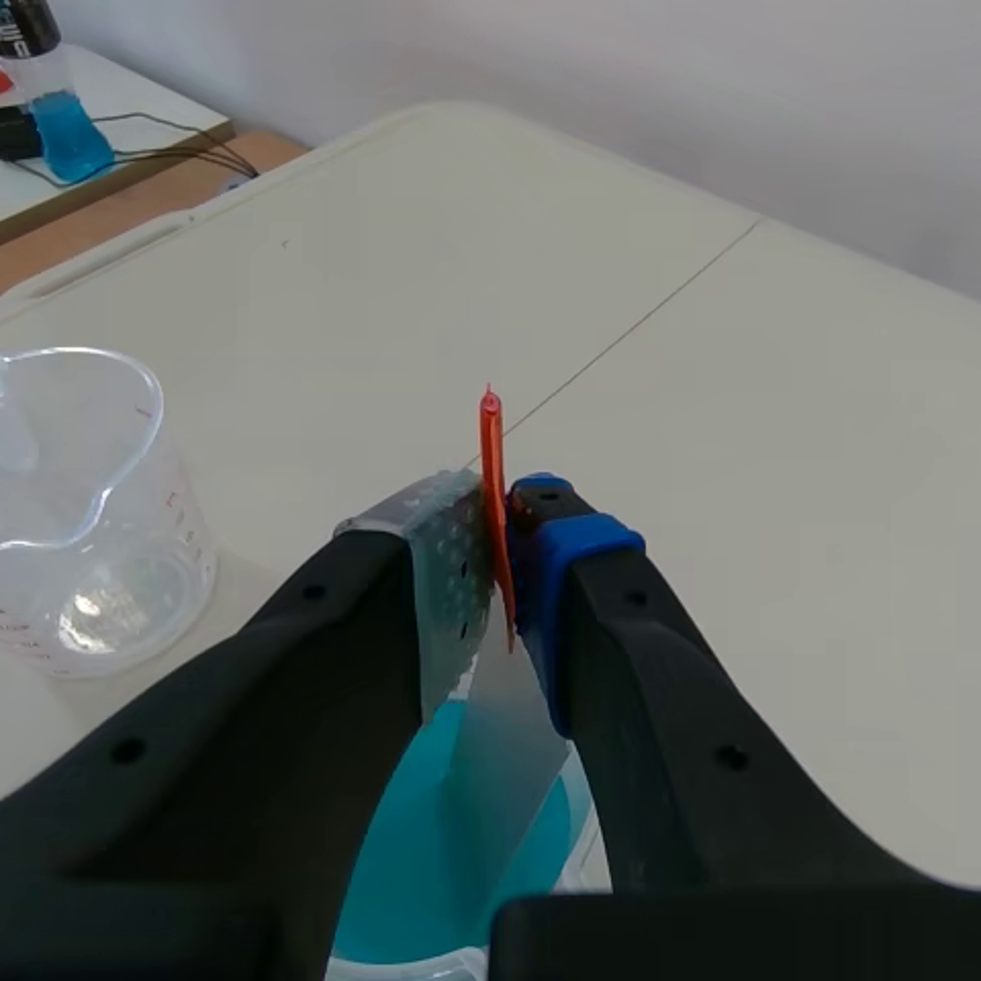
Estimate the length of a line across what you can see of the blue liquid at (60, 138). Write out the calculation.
Actual size ~ 5.9 cm
Opposite edges: (43, 147), (92, 123)
Size in pixels = sqrt((92 - 43)**2 + (147 - 123)**2) = 55 px
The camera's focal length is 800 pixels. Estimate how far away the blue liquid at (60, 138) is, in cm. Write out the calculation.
Depth = focal length * actual size / size in pixels = 800 * 5.9 / 55 = 85.8 cm
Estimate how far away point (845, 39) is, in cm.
51.8
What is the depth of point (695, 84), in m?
0.60
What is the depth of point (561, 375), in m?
0.39
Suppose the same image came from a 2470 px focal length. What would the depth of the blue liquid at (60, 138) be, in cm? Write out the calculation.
Depth = focal length * actual size / size in pixels = 2470 * 5.9 / 55 = 265.0 cm
